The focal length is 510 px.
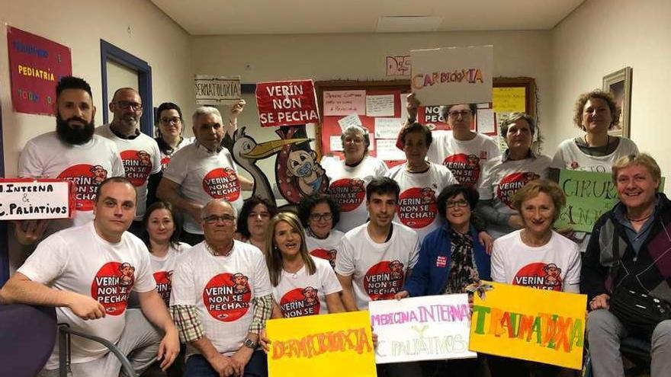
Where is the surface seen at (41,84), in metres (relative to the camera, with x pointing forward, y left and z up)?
(2.70, 1.55, 0.55)

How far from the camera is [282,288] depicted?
96.8 inches

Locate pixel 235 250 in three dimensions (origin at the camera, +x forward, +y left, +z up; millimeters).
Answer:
(2400, 470, -290)

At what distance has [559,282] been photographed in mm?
2385

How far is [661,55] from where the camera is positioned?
11.3 feet

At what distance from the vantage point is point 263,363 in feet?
7.63

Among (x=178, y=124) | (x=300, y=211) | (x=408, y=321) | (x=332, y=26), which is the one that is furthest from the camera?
(x=332, y=26)

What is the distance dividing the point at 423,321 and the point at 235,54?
4.15 metres

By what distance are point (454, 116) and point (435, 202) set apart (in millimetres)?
665

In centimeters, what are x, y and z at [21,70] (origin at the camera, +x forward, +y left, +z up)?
(254, 155, 59)

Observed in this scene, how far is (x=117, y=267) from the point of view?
2143 mm

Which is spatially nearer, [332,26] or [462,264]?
[462,264]

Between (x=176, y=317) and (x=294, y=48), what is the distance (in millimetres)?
3928

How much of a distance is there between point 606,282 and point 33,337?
2397 mm

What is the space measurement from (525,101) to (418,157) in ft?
10.2

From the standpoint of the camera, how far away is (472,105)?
3.32 meters

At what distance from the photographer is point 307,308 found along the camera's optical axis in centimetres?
245

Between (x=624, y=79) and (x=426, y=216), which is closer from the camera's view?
(x=426, y=216)

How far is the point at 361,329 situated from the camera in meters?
2.24

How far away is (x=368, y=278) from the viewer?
8.59 ft

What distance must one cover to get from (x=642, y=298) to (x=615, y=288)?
0.38ft

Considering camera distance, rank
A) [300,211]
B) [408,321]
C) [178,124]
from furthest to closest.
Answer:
[178,124] > [300,211] > [408,321]

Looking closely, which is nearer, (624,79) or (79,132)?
(79,132)
